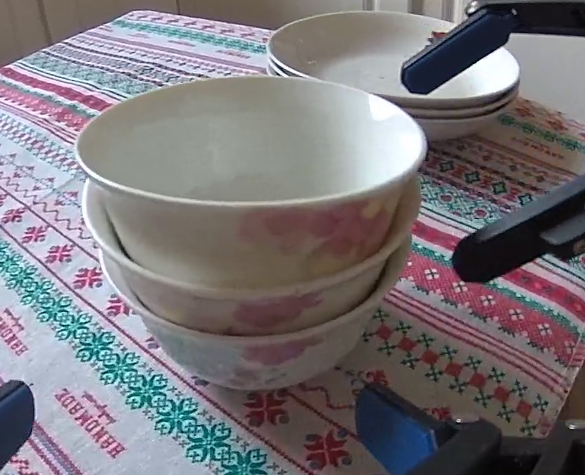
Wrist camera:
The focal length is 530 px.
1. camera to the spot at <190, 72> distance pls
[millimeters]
Approx. 446 mm
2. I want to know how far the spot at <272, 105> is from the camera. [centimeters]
Approx. 21.1 cm
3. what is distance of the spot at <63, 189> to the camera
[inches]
Approx. 11.9 in
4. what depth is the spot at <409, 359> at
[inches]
Approx. 8.1 in
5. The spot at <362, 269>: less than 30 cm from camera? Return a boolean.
True
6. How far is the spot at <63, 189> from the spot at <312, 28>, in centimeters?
Approx. 23.6 cm
